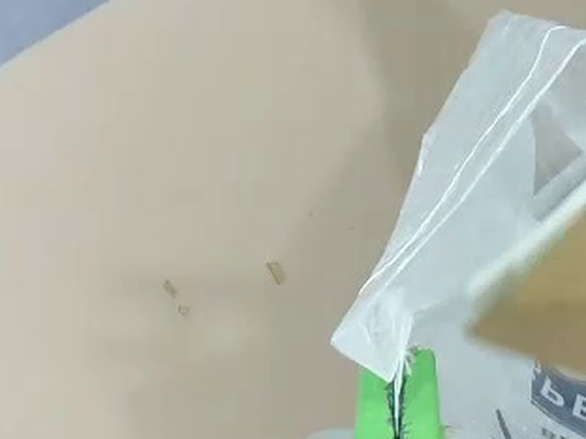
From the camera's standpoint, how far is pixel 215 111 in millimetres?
379

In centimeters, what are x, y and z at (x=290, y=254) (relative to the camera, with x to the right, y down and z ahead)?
(-0.2, 1.9, 36.5)

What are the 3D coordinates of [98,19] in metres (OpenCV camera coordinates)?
(-0.121, -0.119, 0.391)

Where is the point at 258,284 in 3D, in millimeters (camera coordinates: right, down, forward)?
(-19, 35, 364)

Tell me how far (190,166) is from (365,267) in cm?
11.1

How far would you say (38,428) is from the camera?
36.1 centimetres

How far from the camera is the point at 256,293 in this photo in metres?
0.363

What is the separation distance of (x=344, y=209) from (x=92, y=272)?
0.474ft

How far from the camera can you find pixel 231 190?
37.2 centimetres

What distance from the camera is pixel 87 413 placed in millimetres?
360

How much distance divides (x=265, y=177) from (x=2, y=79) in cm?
17.8

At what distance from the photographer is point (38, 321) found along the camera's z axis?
369mm

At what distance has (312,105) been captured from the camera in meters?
0.376

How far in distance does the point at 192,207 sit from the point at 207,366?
8.7 cm

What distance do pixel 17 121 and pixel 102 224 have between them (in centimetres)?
8.5

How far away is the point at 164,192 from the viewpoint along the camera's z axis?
14.73 inches

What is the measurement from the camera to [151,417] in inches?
14.09
